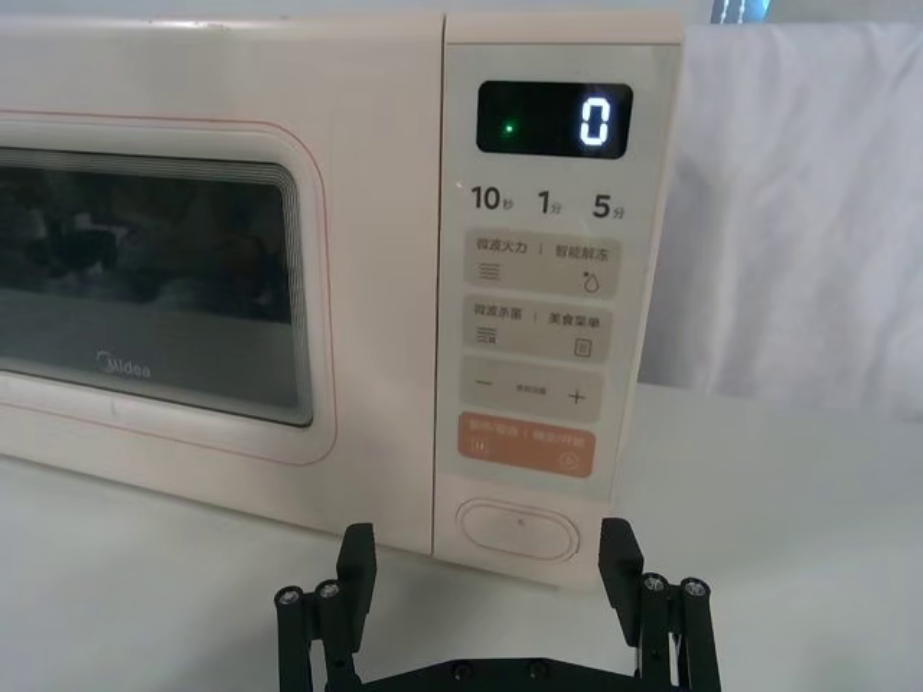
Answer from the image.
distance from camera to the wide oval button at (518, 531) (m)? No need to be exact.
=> 0.26 m
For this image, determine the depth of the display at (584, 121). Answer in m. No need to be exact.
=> 0.19 m
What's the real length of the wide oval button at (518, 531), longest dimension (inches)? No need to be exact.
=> 2 in
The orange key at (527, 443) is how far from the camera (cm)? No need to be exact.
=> 24 cm
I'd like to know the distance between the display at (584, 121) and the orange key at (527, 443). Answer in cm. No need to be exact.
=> 13 cm
